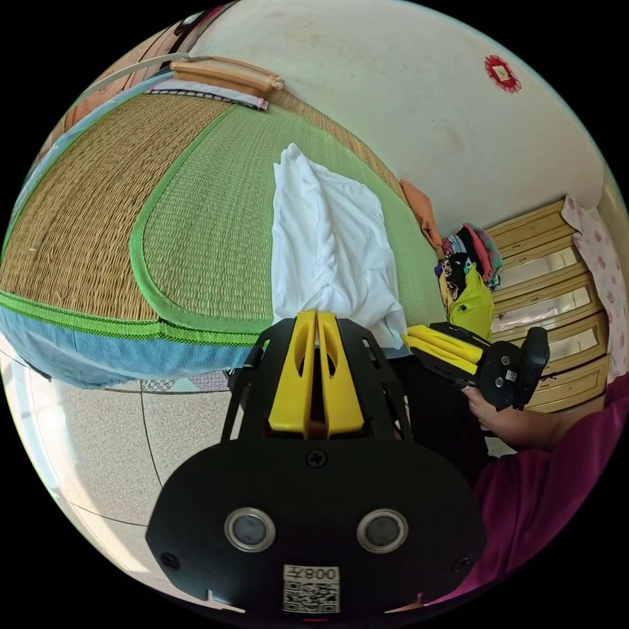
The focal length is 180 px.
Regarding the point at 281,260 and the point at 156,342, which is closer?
the point at 156,342

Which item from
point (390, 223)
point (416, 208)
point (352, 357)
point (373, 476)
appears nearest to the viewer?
point (373, 476)

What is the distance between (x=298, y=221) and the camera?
23.6 centimetres

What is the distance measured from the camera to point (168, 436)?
0.45 metres

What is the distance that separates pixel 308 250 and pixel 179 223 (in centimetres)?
16.0

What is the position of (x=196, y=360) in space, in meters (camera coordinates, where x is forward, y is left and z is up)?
(0.162, 0.122, -0.041)

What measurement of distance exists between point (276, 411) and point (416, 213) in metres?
1.13

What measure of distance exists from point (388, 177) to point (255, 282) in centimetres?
100.9

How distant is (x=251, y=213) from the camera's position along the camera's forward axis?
21.0 centimetres

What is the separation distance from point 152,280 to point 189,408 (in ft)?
2.03

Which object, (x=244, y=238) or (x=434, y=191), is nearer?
(x=244, y=238)

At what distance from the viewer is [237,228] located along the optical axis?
0.19m

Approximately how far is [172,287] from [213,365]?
0.09 m

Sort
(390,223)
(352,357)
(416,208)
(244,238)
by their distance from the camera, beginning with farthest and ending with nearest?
(416,208) > (390,223) > (244,238) > (352,357)

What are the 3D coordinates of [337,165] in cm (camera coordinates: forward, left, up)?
(42.4, -6.2, 45.1)

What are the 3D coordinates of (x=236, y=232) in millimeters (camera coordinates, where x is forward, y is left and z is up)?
(190, 94, 103)

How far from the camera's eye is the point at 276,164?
0.826 ft

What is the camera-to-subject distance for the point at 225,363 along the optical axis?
184mm

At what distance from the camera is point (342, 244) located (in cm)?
28.3

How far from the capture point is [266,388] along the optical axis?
0.07 meters

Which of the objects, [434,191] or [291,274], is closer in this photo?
[291,274]

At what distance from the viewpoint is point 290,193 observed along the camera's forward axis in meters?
0.24
